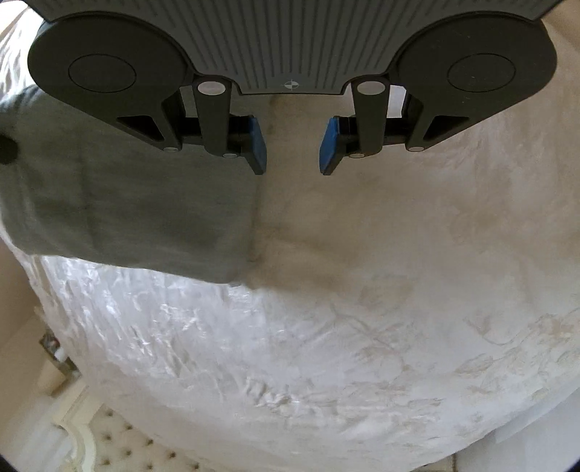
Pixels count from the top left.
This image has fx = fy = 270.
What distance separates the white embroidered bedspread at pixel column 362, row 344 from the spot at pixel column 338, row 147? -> Around 25.3cm
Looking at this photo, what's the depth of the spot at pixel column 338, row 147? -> Around 10.4cm
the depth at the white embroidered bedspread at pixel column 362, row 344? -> Around 28.2cm
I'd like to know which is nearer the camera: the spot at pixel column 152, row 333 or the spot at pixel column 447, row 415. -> The spot at pixel column 447, row 415
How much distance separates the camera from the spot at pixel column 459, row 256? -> Around 20.7cm
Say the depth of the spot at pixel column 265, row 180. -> Around 24.0cm
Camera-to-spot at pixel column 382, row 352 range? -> Around 27.8cm
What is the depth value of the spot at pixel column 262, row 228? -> Around 26.0cm
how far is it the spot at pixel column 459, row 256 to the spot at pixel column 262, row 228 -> Around 18.8cm
